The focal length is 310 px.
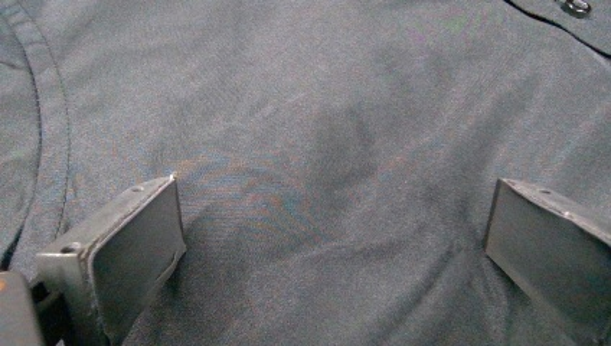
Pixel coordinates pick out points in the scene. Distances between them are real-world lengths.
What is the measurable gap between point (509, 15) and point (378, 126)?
0.275 ft

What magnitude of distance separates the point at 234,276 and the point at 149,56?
9.7cm

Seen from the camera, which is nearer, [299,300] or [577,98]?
[299,300]

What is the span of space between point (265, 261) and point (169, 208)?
0.032 m

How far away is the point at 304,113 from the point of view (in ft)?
0.379

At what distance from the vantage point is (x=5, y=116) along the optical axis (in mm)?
117

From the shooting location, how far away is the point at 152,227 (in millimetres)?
70

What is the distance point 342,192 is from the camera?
0.331 feet

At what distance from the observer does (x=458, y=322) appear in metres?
0.085

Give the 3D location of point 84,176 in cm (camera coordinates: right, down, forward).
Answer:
(-7.4, 0.1, 10.4)

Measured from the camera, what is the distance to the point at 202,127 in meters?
0.113

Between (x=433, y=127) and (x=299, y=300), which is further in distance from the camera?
(x=433, y=127)

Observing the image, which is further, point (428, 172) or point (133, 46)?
point (133, 46)

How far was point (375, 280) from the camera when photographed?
89mm

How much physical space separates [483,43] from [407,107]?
47 millimetres

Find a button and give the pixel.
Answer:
(575, 6)

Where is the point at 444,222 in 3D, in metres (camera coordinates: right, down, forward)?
(0.043, 0.015, 0.096)

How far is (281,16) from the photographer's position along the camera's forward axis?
0.454 ft
